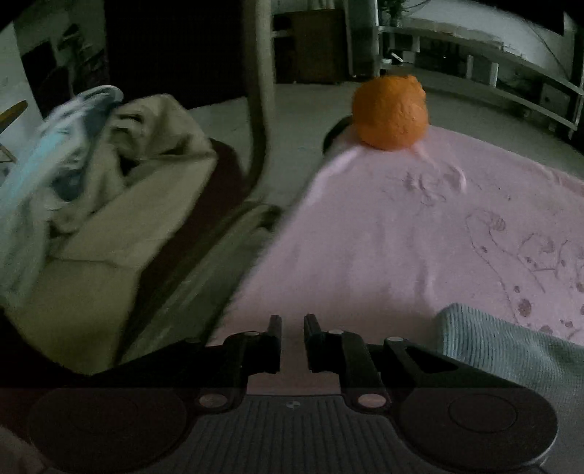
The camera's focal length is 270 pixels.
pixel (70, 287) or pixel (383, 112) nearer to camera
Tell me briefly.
Pixel (70, 287) is nearer.
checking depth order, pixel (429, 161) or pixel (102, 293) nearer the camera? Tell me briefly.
Pixel (102, 293) is closer.
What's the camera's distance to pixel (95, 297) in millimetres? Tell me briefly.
140 mm, roughly.
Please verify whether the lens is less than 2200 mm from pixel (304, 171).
Yes
